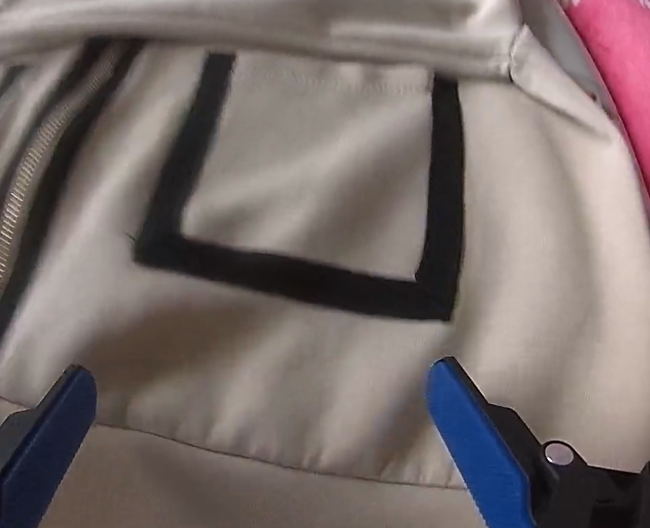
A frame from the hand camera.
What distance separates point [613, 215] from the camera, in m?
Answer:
0.134
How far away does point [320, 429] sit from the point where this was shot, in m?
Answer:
0.121
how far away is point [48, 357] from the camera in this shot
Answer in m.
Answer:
0.118
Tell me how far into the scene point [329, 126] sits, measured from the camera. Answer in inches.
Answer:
6.8
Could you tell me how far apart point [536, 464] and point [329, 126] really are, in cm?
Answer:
14.6
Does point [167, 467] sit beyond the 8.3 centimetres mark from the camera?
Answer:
yes
